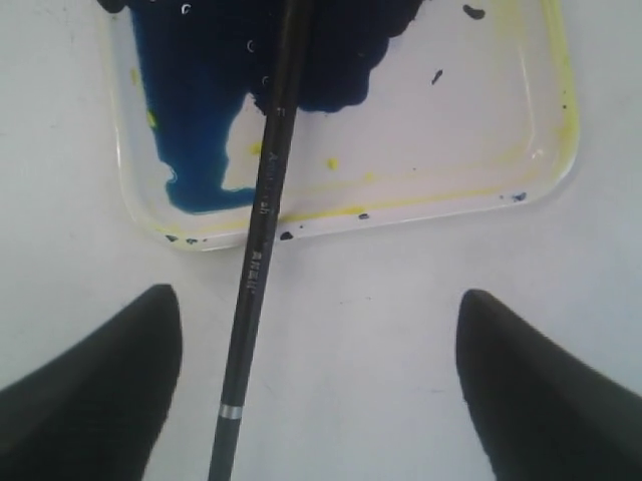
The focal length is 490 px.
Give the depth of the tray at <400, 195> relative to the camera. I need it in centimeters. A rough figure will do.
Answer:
23 cm.
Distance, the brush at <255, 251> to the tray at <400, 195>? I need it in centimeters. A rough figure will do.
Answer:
7 cm.
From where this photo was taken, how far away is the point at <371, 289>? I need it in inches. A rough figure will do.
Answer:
9 in.
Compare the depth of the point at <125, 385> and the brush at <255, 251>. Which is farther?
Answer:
The brush at <255, 251>.
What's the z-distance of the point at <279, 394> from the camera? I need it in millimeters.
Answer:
223 mm.
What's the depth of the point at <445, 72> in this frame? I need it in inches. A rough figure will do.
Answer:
9 in.
